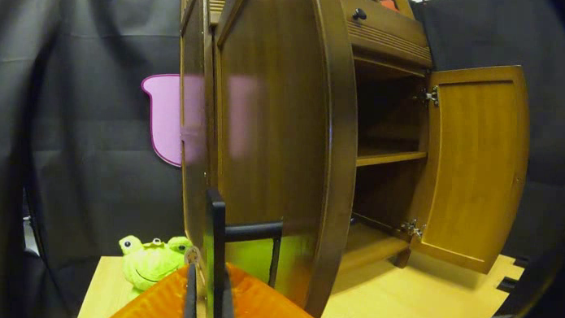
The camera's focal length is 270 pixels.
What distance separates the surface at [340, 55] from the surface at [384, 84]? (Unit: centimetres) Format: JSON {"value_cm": 65}
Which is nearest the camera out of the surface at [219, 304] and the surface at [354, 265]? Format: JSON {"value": "surface at [219, 304]"}
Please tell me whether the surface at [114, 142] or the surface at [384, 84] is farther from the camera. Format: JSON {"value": "surface at [384, 84]"}
